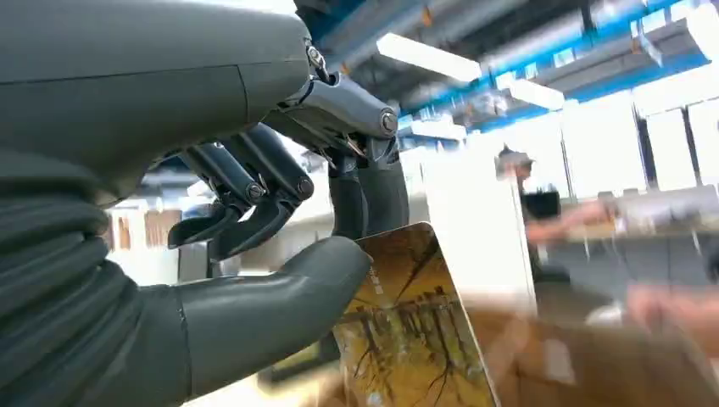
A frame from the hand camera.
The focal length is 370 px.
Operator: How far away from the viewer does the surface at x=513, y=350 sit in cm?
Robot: 20.2 cm
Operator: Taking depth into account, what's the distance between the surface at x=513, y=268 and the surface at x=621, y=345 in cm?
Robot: 48.4 cm
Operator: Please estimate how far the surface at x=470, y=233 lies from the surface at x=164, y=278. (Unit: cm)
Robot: 143.0 cm
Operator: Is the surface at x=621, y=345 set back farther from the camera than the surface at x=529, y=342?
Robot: No
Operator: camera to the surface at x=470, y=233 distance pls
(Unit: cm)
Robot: 55.0 cm
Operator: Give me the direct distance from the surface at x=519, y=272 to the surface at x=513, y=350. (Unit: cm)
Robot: 45.0 cm
